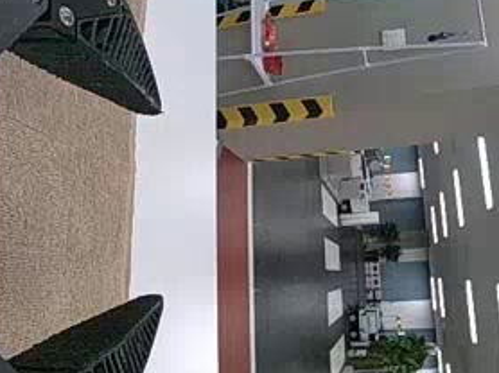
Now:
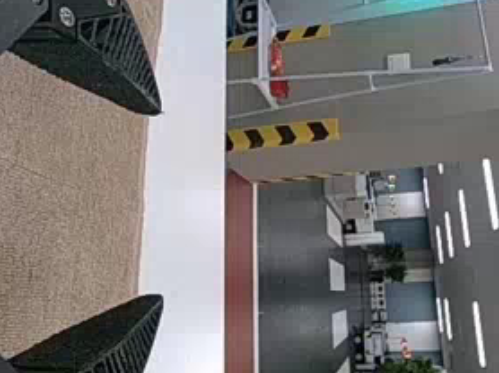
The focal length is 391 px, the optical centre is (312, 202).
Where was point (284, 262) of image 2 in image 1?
[279, 241]
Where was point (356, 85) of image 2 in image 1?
[350, 61]
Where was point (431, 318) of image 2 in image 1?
[425, 296]
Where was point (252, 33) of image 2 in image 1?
[244, 7]
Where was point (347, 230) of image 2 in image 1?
[342, 210]
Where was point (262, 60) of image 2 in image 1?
[256, 35]
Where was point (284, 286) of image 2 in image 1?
[279, 265]
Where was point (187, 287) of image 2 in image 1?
[177, 252]
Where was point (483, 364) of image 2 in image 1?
[475, 341]
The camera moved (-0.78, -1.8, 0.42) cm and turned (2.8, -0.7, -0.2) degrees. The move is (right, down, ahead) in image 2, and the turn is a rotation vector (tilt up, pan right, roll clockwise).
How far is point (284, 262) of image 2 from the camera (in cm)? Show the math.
In image 1: (279, 241)
Lens distortion: small
Without the rotation = (279, 241) rotated by (-2.8, 0.7, 0.2) degrees = (283, 260)
Shift in y = 260 - 262 = -2 px, too small to triangulate
Estimated depth ≈ 399.7 cm
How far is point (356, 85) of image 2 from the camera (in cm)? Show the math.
In image 1: (350, 61)
Lens distortion: small
Without the rotation = (350, 61) rotated by (-2.8, 0.7, 0.2) degrees = (355, 82)
Shift in y = 82 - 85 = -3 px, too small to triangulate
Estimated depth ≈ 219.5 cm
